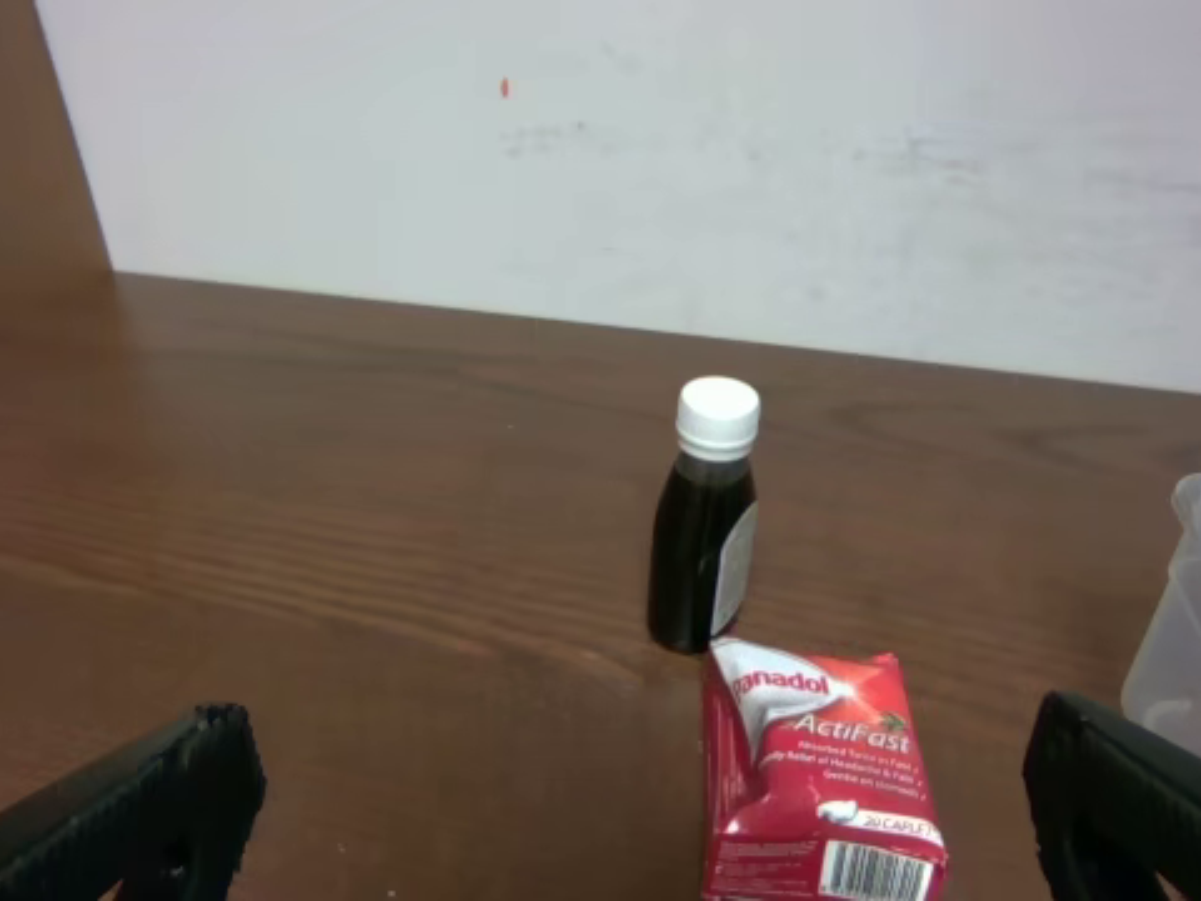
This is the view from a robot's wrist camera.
- To drag a selection box from the center of the packet seen at (821, 812) to the center of the white cap seen at (721, 404) in top-origin pixel coordinates, would the y displacement be negative or positive?
- Negative.
- After a pan to centre the packet seen at (821, 812) that goes twice as far as needed, on which side of centre does the packet seen at (821, 812) end up, right or left?
- Left.
